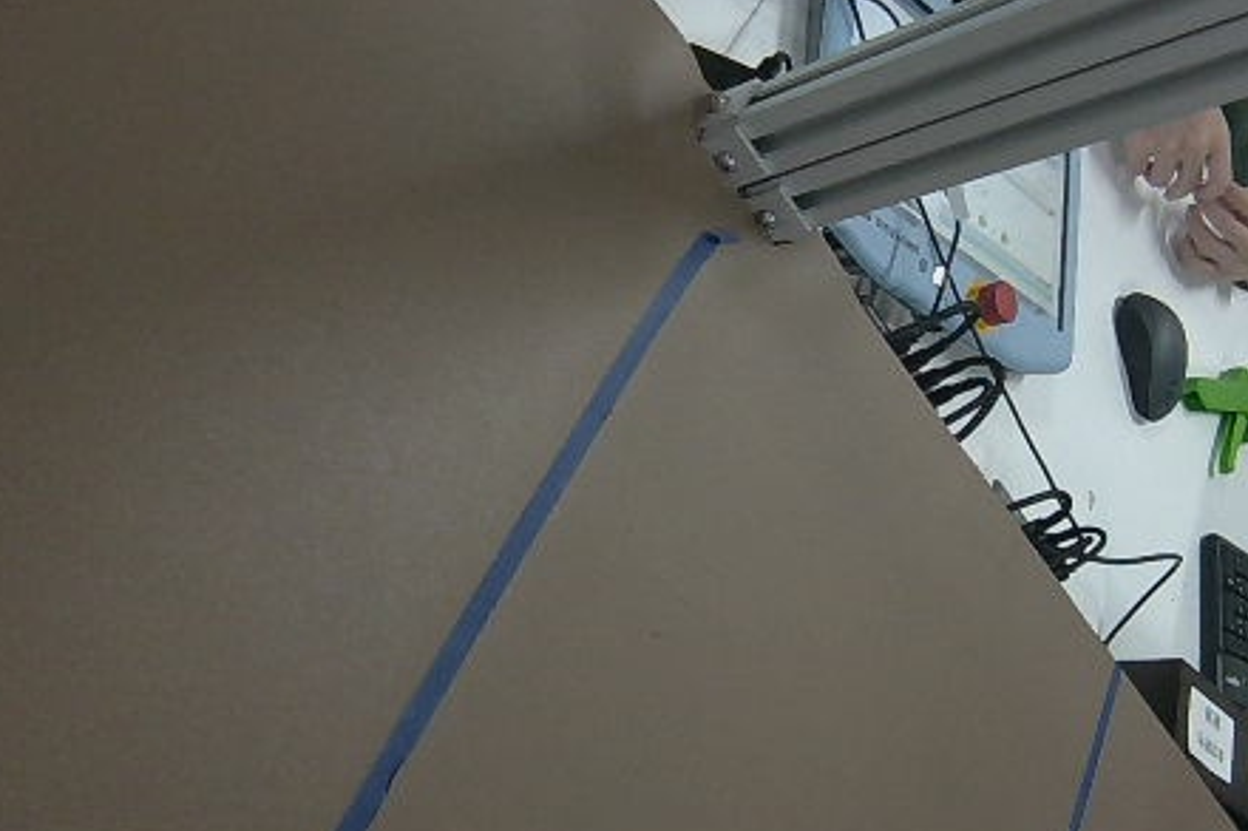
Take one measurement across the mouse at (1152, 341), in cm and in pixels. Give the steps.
True size ≈ 10.0 cm
Edge pixels: (1141, 293), (1168, 409)
Apparent size = √((1168 - 1141)² + (409 - 293)²) = 119 px
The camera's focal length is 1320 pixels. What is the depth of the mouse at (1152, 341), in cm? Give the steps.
Depth = focal length × true size / apparent size = 1320 × 10.0 / 119 = 110.9 cm
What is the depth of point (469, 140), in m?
0.476
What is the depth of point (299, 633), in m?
0.402
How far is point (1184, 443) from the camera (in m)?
1.173
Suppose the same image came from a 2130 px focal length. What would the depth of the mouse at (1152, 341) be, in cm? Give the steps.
Depth = focal length × true size / apparent size = 2130 × 10.0 / 119 = 179.0 cm
